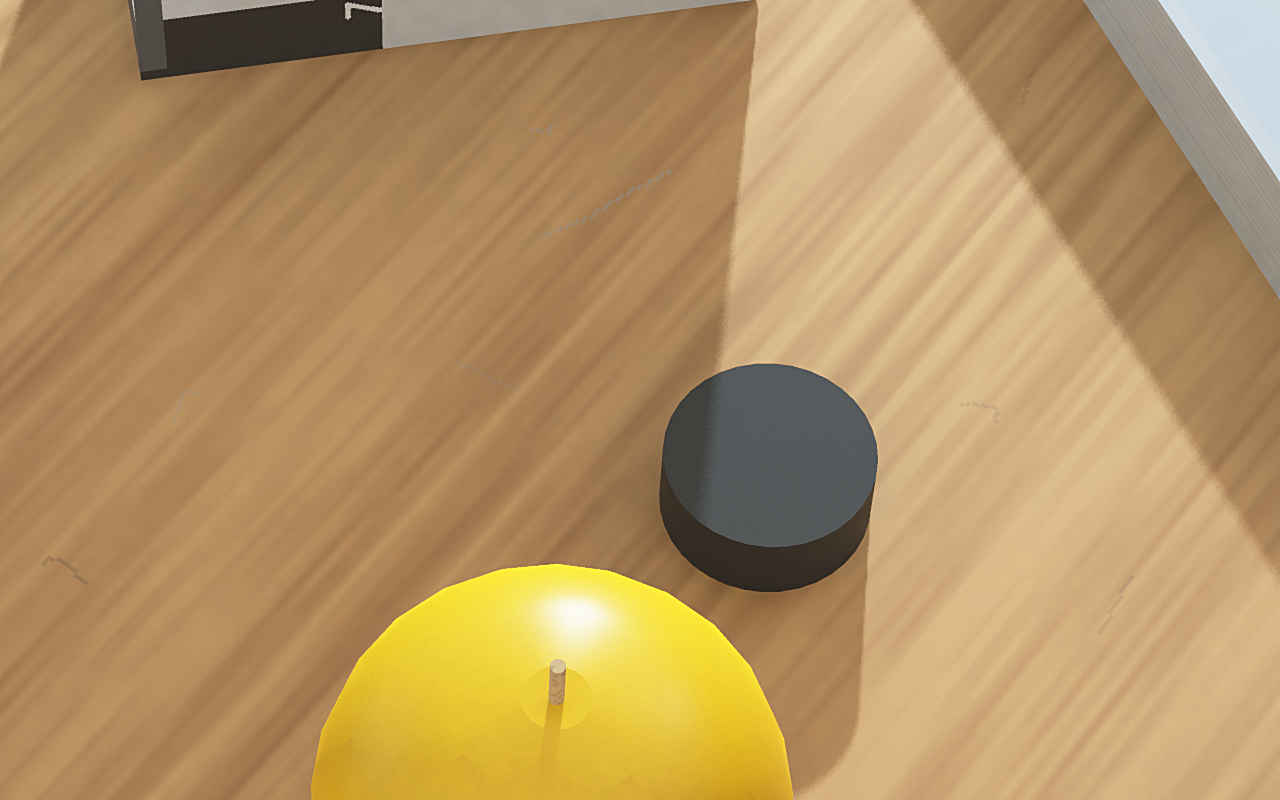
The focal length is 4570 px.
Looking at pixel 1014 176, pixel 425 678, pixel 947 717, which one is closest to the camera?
pixel 425 678

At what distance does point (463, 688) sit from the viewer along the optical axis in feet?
2.318

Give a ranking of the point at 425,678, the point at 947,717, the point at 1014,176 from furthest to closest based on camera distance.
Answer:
1. the point at 1014,176
2. the point at 947,717
3. the point at 425,678

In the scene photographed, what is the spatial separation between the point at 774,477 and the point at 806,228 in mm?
66

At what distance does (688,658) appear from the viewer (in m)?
0.716

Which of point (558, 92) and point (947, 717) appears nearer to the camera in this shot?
point (947, 717)

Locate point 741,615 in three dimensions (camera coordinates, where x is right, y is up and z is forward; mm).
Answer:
(18, -38, 795)

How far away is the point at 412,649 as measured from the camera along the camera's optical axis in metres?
0.717

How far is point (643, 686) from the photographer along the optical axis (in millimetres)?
708

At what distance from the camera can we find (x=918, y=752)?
2.565ft

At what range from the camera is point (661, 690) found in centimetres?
70.8

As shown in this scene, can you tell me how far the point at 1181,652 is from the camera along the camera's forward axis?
0.794 m

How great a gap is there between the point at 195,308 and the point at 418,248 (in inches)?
1.66

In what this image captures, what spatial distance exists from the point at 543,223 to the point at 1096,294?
10.2cm

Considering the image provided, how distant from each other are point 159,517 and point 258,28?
10.0 cm

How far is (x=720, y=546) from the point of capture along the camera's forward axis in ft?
2.586

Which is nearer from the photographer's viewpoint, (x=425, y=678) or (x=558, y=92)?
(x=425, y=678)

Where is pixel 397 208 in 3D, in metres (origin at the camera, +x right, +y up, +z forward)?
(-0.045, 0.035, 0.838)

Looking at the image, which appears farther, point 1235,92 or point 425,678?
point 1235,92

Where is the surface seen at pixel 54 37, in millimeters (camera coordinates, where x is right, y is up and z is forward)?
(-110, 68, 856)

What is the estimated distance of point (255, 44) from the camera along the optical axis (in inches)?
33.37

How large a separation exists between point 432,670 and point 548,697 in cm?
2.0

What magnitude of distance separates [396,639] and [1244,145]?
198 millimetres
